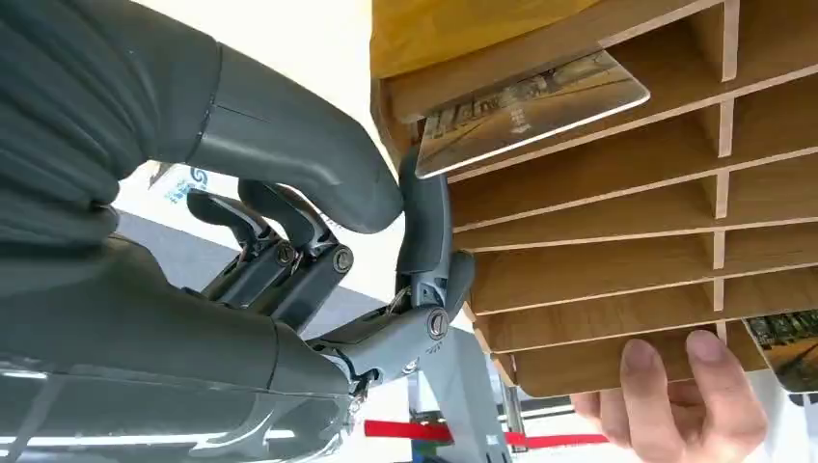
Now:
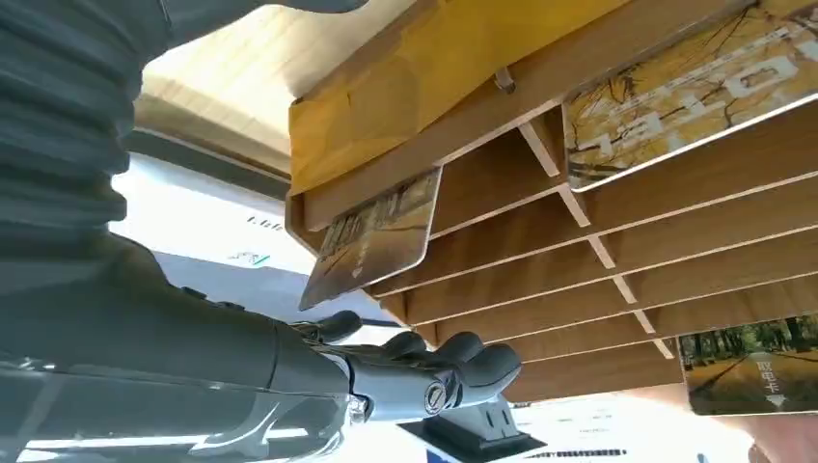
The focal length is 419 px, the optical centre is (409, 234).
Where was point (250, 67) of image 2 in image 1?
[353, 67]
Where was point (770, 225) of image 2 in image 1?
out of view
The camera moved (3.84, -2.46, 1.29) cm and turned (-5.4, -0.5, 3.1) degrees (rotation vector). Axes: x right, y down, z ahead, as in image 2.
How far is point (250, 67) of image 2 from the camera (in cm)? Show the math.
Match in image 1: (353, 67)
Lens distortion: small
Without the rotation = (353, 67) rotated by (5.4, 0.5, -3.1) degrees = (344, 23)
Disparity in x = 344 - 250 = 94 px
Pixels from centre = 344 - 409 = -65 px
Depth = (focal length · move right - pixels from centre · move ahead) / disparity = (419 · 3.84 - (-65) · 1.29) / 94 = (1608.96 - (-83.85)) / 94 = 1692.81 / 94 = 18.0 cm
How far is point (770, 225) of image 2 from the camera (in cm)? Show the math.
Match in image 1: out of view, so can't triangulate
Depth ≈ 13.1 cm
